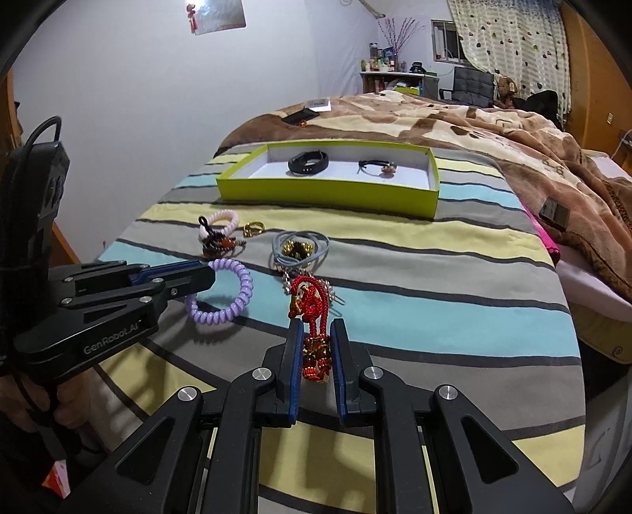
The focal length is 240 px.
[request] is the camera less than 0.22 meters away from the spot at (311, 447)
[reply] yes
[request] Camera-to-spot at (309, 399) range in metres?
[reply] Roughly 0.123 meters.
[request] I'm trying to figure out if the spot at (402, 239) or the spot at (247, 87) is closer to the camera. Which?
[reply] It's the spot at (402, 239).
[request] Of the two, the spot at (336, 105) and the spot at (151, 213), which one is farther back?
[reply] the spot at (336, 105)
